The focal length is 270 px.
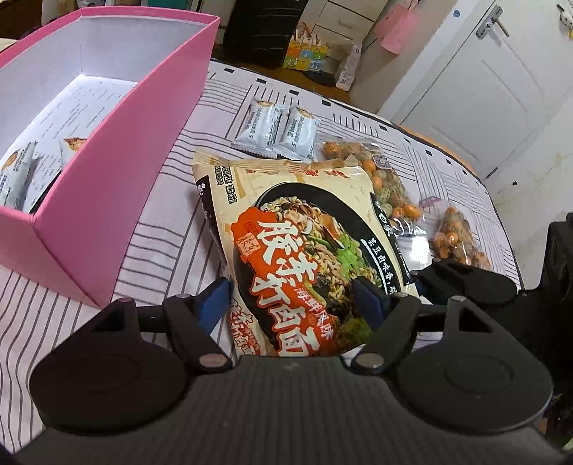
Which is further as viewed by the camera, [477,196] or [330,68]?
[330,68]

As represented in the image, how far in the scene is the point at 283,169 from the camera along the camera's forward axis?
17.7 cm

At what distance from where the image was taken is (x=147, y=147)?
0.162 meters

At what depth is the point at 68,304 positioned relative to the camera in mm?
126

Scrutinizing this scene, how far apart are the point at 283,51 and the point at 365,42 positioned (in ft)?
1.835

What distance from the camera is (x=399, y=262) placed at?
0.565 feet

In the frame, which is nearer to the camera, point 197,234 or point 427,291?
point 427,291

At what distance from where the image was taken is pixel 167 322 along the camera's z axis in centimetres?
8.4

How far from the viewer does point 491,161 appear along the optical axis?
132.6cm

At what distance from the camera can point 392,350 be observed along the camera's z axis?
62 millimetres

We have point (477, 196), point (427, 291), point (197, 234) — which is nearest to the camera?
point (427, 291)

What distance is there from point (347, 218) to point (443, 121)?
137.5 centimetres

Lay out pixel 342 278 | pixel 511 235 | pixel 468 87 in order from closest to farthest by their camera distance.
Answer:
pixel 342 278 → pixel 468 87 → pixel 511 235

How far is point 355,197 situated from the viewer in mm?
179

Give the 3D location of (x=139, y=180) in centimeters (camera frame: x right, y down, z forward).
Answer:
(-10.5, -2.8, 16.5)

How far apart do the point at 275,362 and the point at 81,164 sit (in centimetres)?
10.1

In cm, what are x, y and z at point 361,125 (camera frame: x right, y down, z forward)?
(11.2, -15.2, 39.3)

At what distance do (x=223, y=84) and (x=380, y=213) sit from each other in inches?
11.21

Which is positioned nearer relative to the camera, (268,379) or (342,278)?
(268,379)

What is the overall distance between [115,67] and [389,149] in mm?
413

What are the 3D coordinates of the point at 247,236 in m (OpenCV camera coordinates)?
(-0.023, 0.008, 0.144)

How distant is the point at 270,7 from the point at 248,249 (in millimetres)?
1404

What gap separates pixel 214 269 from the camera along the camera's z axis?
18.7 centimetres
